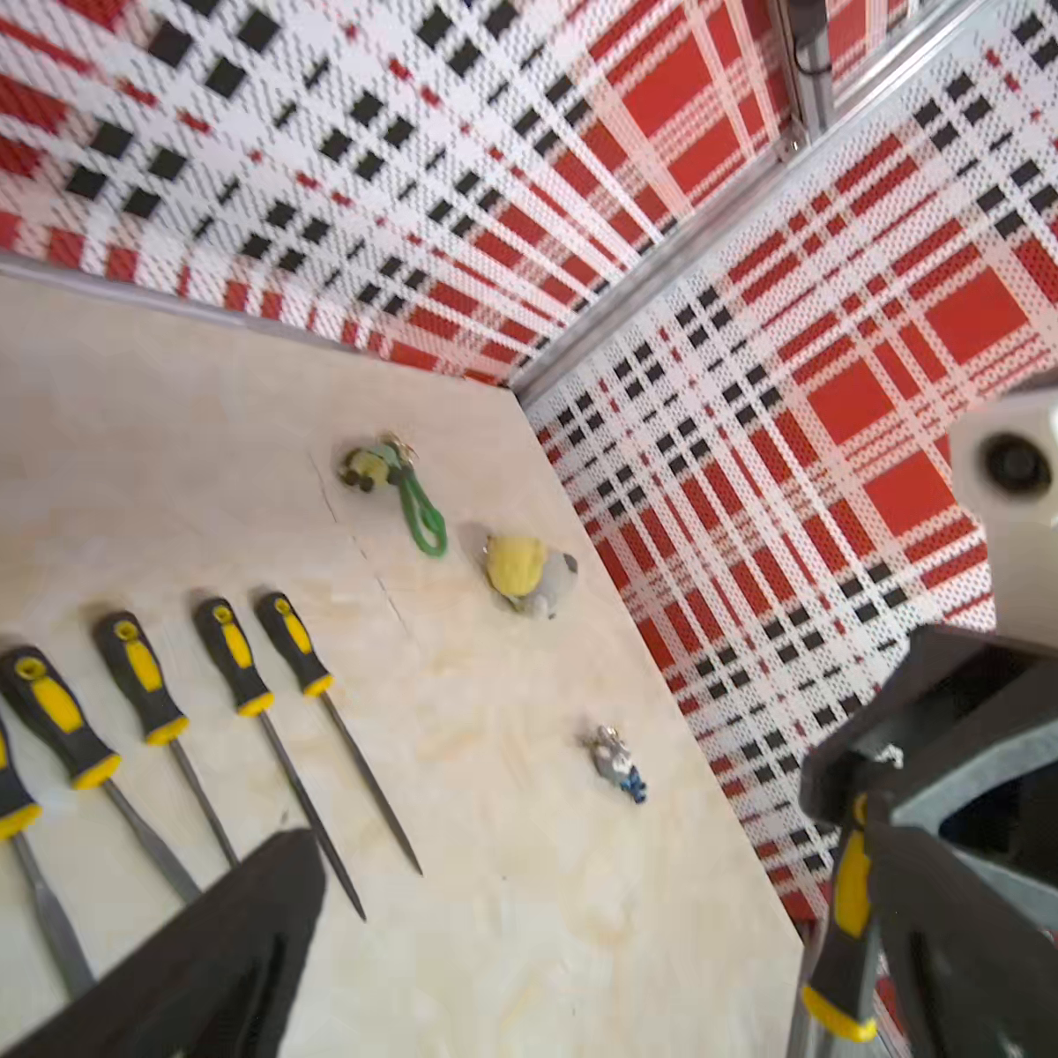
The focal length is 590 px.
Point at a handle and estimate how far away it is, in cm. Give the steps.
Location: (30, 681)
Endpoints: (7, 651), (103, 782)
Span in the image = sqrt((103 - 7)**2 + (782 - 651)**2) = 162 px
Actual span ~ 6.2 cm
Distance from the camera = focal length * actual span / span in the image = 590 * 6.2 / 162 = 22.6 cm
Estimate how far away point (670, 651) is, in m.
0.80
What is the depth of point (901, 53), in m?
0.62
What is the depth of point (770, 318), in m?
0.72
